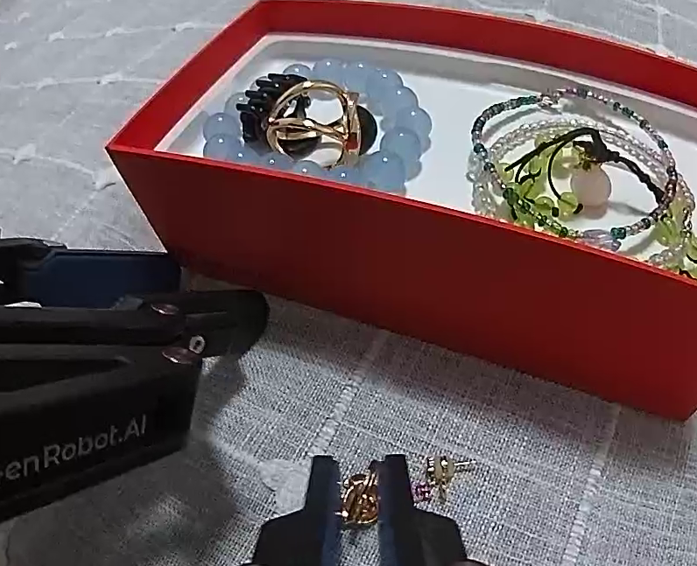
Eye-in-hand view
So which is further, the spot at (693, 462) or the spot at (126, 204)?
the spot at (126, 204)
Not the pixel distance, the real one: how far is the spot at (651, 162) from the spot at (87, 38)?
15.1 in
Depth-wise, the spot at (242, 58) or the spot at (651, 162): which comes first?
the spot at (651, 162)
